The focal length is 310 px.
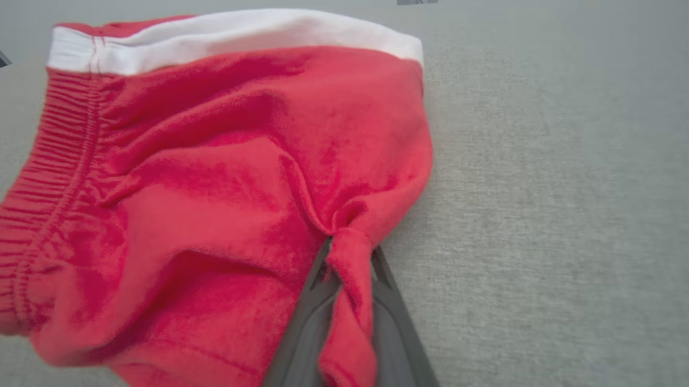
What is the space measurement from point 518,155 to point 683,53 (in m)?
0.136

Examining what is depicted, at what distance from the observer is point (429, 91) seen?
17.6 centimetres

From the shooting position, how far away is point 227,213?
121 millimetres

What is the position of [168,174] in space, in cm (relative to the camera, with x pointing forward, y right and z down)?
(14.0, -8.0, -0.8)

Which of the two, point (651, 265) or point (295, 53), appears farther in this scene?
point (295, 53)

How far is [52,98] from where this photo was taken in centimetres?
15.7

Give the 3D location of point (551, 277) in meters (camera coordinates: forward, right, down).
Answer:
(0.096, 0.067, 0.027)

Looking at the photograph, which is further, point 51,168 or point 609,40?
point 609,40

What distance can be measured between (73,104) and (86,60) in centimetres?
2.8

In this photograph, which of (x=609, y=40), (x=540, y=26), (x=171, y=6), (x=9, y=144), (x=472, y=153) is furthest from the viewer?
(x=171, y=6)

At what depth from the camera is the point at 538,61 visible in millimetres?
180

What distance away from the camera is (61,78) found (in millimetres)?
162

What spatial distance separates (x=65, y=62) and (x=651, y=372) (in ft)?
0.908

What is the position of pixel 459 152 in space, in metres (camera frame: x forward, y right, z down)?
(0.139, 0.051, -0.018)

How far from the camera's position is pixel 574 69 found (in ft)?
0.555

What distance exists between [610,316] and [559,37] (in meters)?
0.186

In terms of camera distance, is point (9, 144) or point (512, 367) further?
point (9, 144)

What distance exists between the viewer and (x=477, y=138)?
14.3cm

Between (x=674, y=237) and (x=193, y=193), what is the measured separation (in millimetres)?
178

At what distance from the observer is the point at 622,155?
12.2cm

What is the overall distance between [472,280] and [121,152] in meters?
0.173

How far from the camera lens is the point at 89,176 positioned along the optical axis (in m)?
0.151

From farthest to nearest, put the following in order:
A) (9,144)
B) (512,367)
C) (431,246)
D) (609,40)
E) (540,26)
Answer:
(9,144), (540,26), (609,40), (431,246), (512,367)
